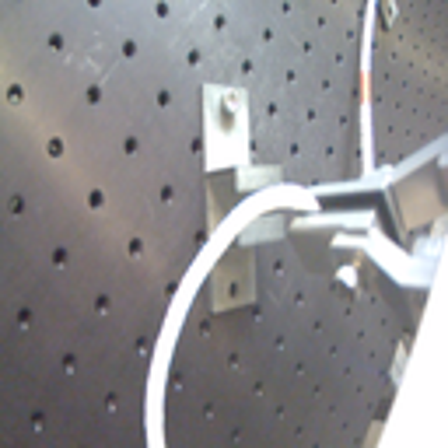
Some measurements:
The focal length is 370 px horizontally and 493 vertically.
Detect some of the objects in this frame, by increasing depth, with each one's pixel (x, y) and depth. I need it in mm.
metal bracket: [232, 176]; 162 mm
metal screw: [232, 99]; 183 mm

